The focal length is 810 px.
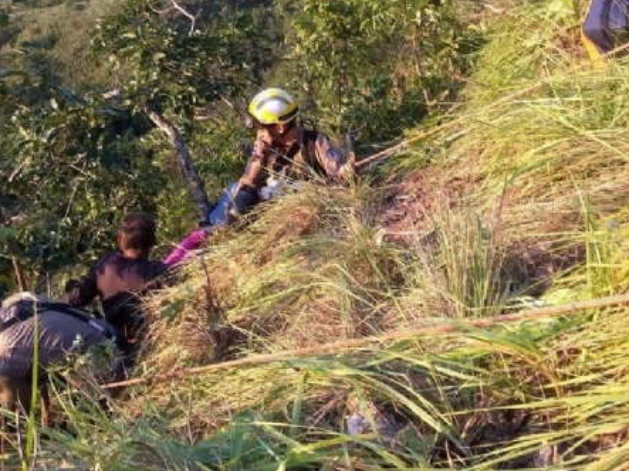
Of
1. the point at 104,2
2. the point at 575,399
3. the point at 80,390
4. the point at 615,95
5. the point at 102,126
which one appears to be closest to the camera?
the point at 575,399

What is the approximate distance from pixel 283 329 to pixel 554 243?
2.89 feet

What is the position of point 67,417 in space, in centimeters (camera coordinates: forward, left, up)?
(210, 64, -48)

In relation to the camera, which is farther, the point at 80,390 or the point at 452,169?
the point at 452,169

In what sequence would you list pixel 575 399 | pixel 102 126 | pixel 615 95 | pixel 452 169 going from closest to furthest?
pixel 575 399, pixel 615 95, pixel 452 169, pixel 102 126

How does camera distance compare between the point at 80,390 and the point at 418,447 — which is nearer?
the point at 418,447

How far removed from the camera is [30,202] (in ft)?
15.2

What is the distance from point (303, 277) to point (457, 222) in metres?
0.64

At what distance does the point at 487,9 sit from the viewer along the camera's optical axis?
5318mm

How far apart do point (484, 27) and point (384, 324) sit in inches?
135

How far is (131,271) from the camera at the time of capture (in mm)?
3694

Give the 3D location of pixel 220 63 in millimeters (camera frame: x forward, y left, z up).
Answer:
(5680, 665, 1224)

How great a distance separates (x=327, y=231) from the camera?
10.5 feet

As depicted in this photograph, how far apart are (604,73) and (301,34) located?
3.35 meters

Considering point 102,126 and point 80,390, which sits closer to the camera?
point 80,390

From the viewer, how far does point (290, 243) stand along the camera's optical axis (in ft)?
10.4

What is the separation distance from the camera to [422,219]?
3072mm

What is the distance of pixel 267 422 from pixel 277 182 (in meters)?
2.31

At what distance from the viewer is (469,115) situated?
10.9 feet

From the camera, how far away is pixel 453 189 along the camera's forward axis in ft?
10.7

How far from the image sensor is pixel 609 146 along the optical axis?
7.72 feet

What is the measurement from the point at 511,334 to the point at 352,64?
467cm

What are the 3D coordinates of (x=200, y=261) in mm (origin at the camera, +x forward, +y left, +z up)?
(3404, 480, -111)
